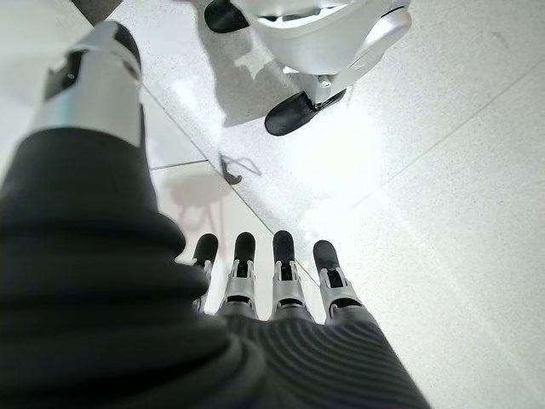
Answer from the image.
What depth would a depth sensor at the camera report for the floor at pixel (443, 214)? 19.6 inches
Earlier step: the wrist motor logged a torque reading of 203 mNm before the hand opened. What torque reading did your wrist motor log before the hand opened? Your wrist motor logged a torque reading of 203 mNm.
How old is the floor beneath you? Can't tell from the photo
Straight-line distance, the floor at pixel (443, 214) to point (220, 72)? 20.6 inches
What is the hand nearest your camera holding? Nothing
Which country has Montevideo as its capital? Uruguay
Please report the distance between the lens and point (220, 72). 20.0 inches
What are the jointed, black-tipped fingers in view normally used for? Gripping and handling objects
Let me know how far beyond point (474, 52) point (457, 301) sits along the viewing direction. 3.7 inches
